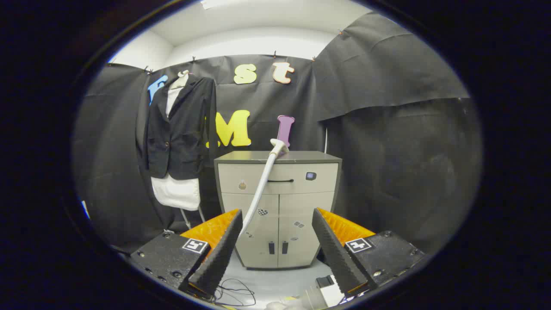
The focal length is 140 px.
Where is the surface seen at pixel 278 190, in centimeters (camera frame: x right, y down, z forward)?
(-0.5, 15.8, 55.1)

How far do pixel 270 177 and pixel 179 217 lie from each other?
106.5 cm

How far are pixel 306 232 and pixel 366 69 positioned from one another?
3.438 ft

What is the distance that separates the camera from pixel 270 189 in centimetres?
54.9

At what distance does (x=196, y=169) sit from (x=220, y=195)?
0.18m

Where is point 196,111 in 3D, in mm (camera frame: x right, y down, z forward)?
(-404, -252, 558)

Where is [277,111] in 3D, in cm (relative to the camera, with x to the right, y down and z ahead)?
(-2.0, -41.7, 106.2)

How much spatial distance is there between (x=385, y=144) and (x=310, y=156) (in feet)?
1.29

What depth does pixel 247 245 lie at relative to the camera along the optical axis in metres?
0.59

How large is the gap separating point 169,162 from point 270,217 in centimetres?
58.5

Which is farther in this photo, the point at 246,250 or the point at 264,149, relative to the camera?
the point at 264,149

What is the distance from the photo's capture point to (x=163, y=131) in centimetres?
51.2

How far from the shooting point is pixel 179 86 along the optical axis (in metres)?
0.53

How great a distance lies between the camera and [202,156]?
1.948 ft

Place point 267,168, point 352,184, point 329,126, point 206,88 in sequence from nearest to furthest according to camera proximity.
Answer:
point 267,168 < point 206,88 < point 352,184 < point 329,126

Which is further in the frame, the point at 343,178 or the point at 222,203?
the point at 343,178

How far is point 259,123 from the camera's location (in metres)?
1.06

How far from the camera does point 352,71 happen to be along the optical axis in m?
0.59

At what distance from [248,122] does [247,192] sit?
0.70 m

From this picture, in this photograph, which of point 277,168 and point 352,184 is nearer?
point 277,168

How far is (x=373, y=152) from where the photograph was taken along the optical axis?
60.4cm

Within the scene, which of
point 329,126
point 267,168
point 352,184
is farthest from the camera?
point 329,126

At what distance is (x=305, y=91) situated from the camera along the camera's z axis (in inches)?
41.71
